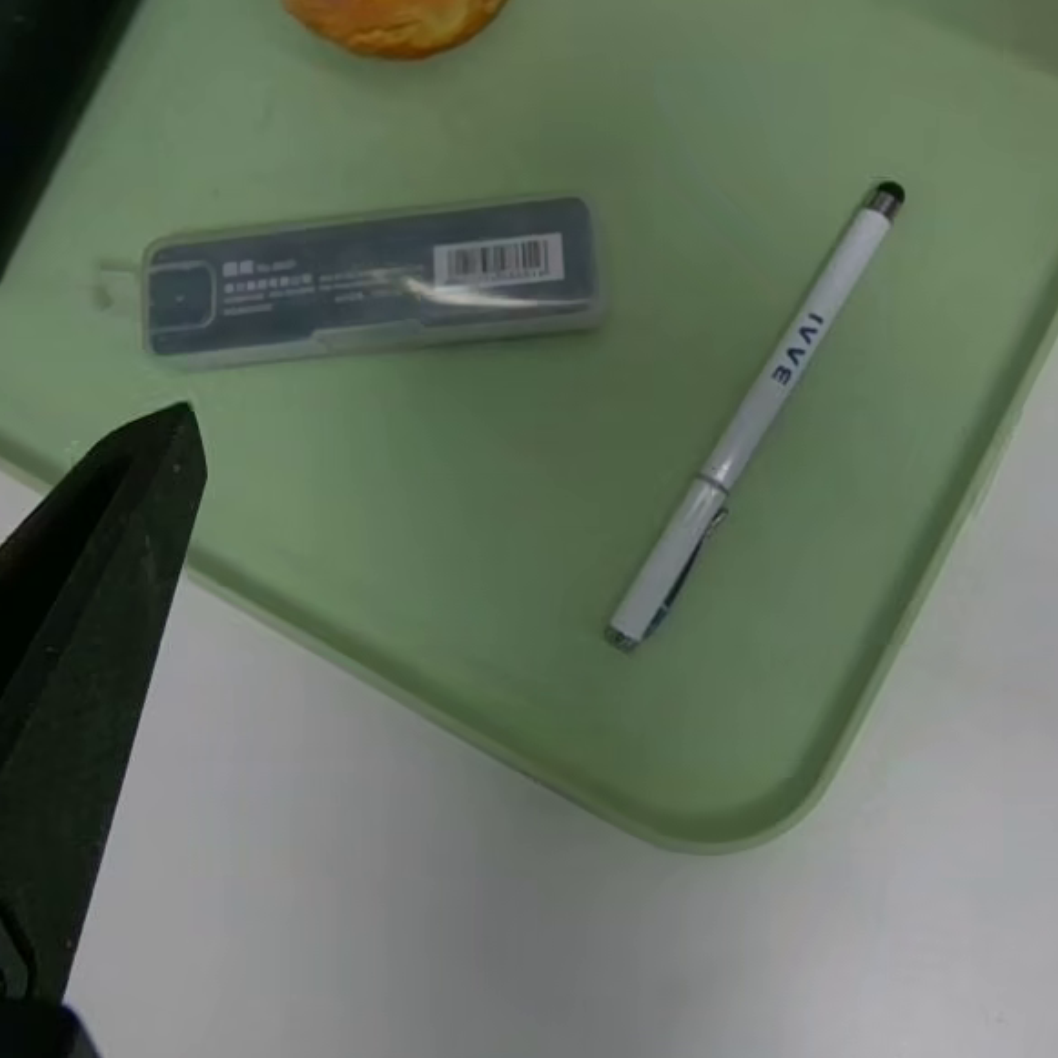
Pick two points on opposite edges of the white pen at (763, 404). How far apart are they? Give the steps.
Actual size ≈ 13.9 cm
Opposite edges: (621, 647), (894, 184)
Size in the image = √((894 - 621)² + (647 - 184)²) = 537 px
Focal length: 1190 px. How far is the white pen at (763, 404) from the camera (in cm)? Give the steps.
Distance from the camera = focal length · actual size / size in the image = 1190 · 13.9 / 537 = 30.8 cm
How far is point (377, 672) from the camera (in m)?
0.313
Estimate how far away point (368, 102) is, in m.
0.338
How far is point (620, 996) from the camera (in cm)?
29.3
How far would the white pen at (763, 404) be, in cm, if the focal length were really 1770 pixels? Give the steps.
Distance from the camera = focal length · actual size / size in the image = 1770 · 13.9 / 537 = 45.8 cm
